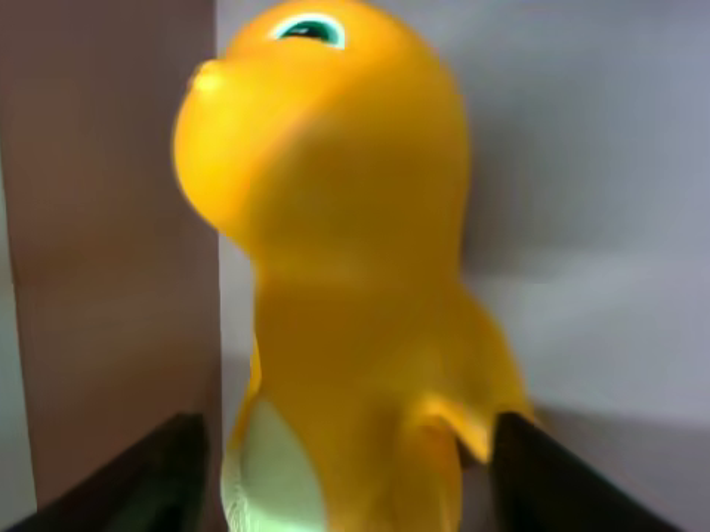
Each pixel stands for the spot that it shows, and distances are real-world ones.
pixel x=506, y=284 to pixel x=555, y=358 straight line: 2.7 cm.
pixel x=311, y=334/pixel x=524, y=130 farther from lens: Pixel x=524, y=130.
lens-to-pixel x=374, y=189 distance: 8.7 cm.
